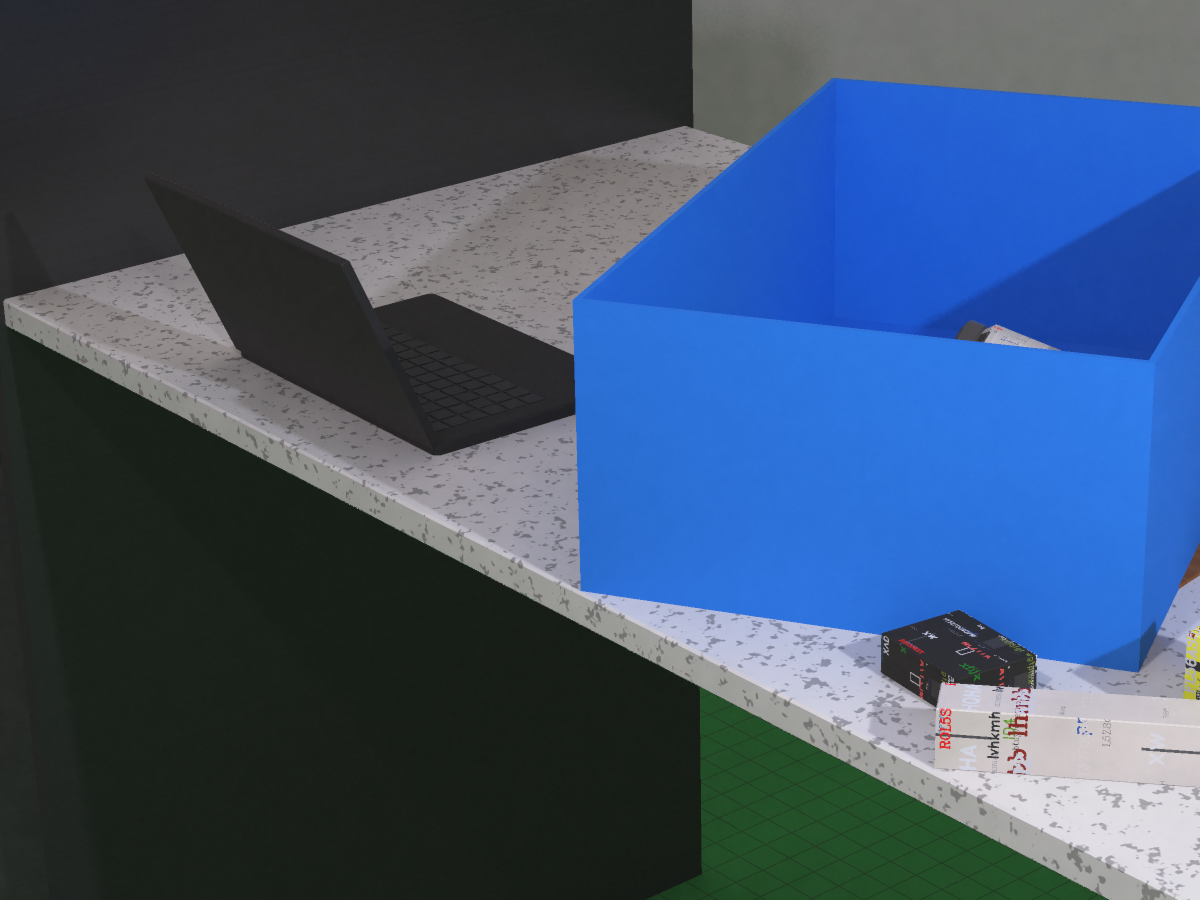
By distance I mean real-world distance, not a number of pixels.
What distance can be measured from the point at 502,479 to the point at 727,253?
0.819 feet

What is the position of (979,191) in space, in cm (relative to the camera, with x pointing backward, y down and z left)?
(-248.9, -22.1, -32.5)

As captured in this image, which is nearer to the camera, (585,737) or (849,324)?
(849,324)

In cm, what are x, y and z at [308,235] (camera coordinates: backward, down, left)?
(-284.3, -21.0, 28.5)

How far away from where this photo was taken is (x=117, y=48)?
2689 mm

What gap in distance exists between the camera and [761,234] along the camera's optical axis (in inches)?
92.72

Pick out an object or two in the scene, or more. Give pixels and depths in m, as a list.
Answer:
- laptop (345,344): 2.306 m

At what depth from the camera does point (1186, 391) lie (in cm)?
198.3

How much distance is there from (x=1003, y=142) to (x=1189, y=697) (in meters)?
0.75

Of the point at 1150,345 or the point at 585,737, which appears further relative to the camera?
the point at 585,737

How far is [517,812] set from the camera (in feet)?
10.84

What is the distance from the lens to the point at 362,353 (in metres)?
2.29

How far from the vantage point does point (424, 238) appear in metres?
2.83

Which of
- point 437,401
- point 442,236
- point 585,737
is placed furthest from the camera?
point 585,737

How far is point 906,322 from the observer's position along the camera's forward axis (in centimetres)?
255.9

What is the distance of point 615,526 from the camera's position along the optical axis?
204.5 centimetres

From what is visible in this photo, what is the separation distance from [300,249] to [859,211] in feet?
1.79

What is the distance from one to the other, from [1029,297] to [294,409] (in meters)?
0.64
